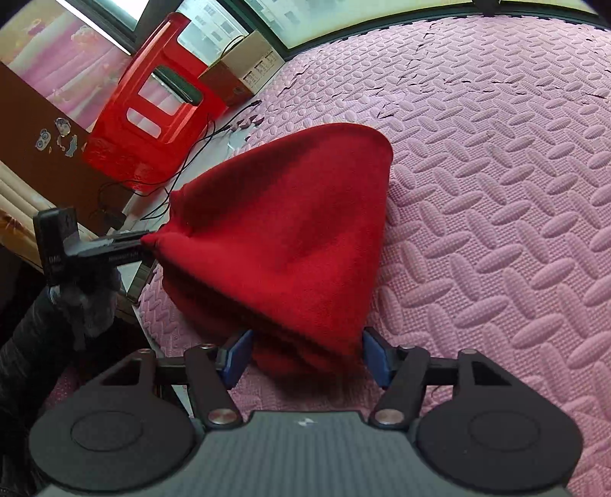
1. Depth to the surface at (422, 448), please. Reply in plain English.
From the lens, the surface at (422, 448) is about 4.4 centimeters away.
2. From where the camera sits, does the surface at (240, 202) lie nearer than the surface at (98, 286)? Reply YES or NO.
YES
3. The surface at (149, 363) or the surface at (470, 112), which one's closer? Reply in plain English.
Comparing how far the surface at (470, 112) and the surface at (149, 363) are from the camera, the nearer is the surface at (149, 363).
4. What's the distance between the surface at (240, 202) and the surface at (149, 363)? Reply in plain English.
The surface at (240, 202) and the surface at (149, 363) sit about 13.0 centimeters from each other.
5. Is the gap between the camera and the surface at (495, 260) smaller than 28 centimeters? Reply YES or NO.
YES
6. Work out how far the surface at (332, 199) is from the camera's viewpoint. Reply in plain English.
The z-distance from the camera to the surface at (332, 199) is 16.0 centimeters.
